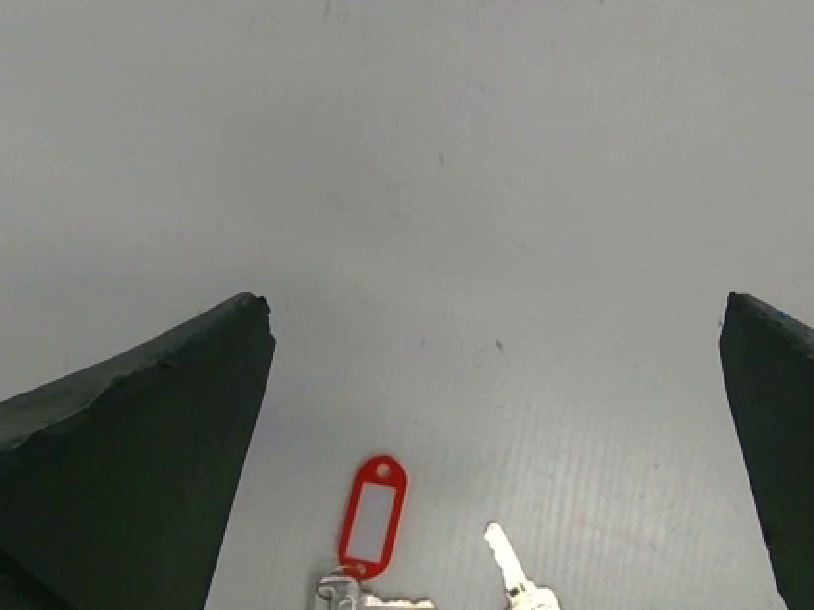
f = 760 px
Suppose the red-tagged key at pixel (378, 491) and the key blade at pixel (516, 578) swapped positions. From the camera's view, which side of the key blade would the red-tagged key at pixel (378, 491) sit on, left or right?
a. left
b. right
b
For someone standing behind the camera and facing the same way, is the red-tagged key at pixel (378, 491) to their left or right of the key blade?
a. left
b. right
a
